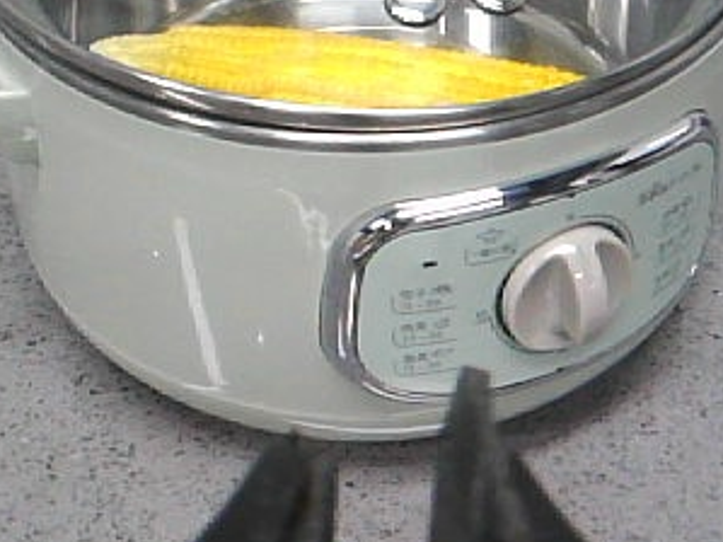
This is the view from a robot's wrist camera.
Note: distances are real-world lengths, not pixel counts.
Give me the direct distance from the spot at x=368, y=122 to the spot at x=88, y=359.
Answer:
About 17.5 cm
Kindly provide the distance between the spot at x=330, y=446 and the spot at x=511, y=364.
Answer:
About 8.2 cm
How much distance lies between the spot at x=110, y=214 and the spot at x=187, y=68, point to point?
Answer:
About 7.6 cm
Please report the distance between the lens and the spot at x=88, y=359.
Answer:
About 40.9 cm
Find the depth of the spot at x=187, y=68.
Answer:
About 37.7 cm
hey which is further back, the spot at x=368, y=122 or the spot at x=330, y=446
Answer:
The spot at x=330, y=446
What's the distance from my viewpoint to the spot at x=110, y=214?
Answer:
About 32.0 cm
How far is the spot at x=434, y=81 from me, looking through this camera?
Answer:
About 35.9 cm
